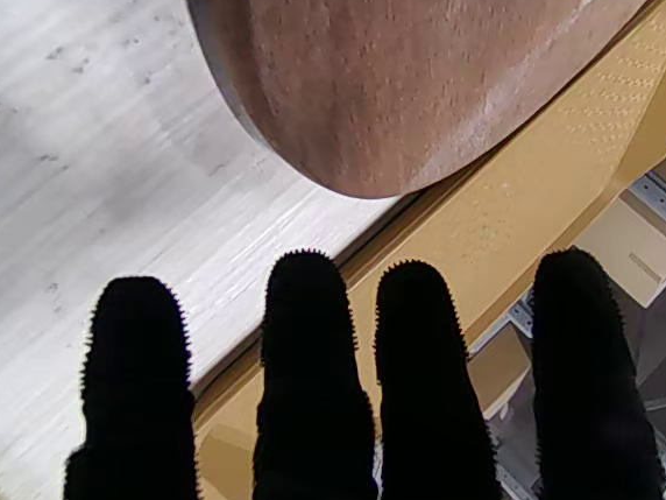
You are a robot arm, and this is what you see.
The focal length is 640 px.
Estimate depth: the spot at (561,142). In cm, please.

Maybe 31.2 centimeters.

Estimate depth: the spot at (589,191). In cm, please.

Maybe 42.7 centimeters.

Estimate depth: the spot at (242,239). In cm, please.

Maybe 17.0 centimeters.

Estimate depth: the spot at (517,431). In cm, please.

Maybe 54.8 centimeters.

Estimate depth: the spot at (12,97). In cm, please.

Maybe 10.0 centimeters.

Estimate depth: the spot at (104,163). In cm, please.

Maybe 12.2 centimeters.

